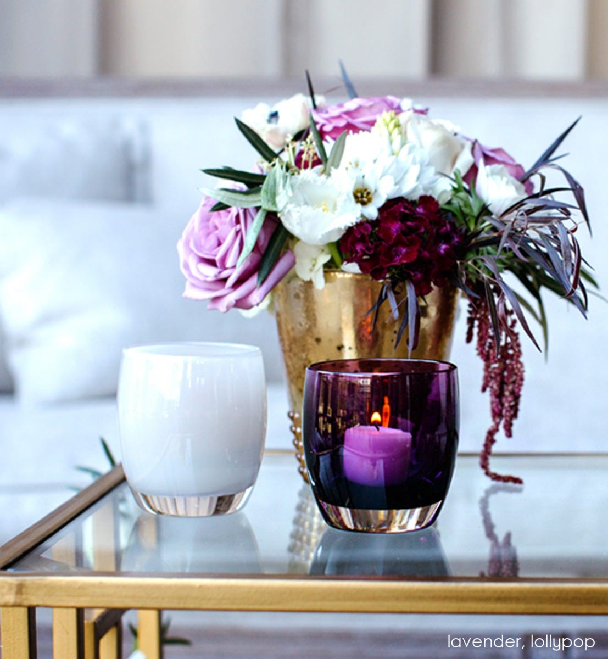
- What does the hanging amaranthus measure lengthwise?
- 4.5 in, roughly.
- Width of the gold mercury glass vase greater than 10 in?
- Nope.
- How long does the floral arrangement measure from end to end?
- Maybe 9.6 in.
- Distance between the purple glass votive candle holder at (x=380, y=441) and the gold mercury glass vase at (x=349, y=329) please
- Around 5.1 in, point to point.
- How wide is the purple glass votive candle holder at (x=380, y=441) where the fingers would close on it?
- Looks like 3.3 in.
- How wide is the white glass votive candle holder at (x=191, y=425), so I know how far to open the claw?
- 3.4 in or so.
